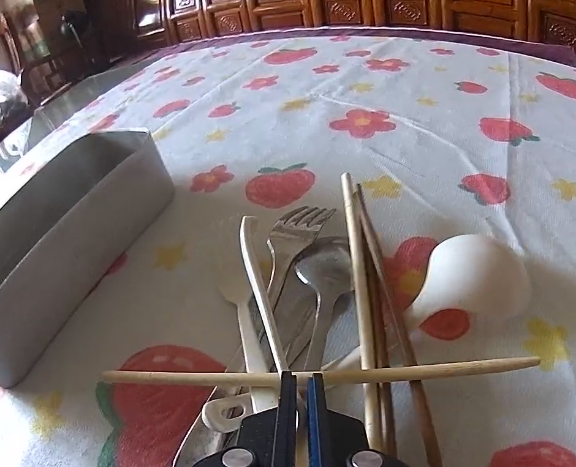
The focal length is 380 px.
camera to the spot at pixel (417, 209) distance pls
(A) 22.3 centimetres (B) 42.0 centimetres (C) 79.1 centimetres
A
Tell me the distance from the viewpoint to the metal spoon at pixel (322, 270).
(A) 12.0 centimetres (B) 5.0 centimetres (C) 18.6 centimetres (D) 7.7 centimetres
C
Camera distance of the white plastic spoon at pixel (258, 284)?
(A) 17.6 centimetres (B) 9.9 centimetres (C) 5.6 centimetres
A
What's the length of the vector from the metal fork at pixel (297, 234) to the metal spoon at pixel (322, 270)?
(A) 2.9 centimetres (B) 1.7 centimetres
A
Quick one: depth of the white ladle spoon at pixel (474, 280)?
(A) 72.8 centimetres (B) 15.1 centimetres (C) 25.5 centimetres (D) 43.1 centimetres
B
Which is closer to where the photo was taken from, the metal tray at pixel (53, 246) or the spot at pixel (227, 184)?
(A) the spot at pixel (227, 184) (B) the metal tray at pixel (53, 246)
B
